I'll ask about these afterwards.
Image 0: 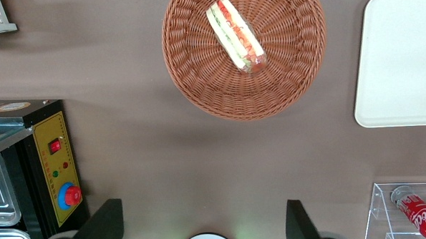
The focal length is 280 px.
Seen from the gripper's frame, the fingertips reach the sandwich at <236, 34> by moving 3 centimetres right, 13 centimetres up and 31 centimetres forward.
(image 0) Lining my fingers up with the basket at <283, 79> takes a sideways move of 13 centimetres right.
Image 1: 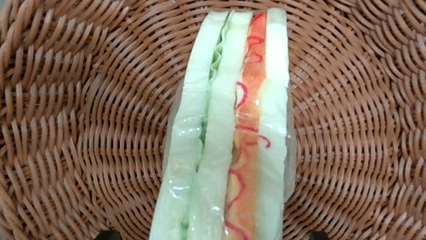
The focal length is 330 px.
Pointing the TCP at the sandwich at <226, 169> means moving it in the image up.
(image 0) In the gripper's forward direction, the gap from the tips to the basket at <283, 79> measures 41 centimetres.
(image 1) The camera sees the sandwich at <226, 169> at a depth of 13 centimetres.
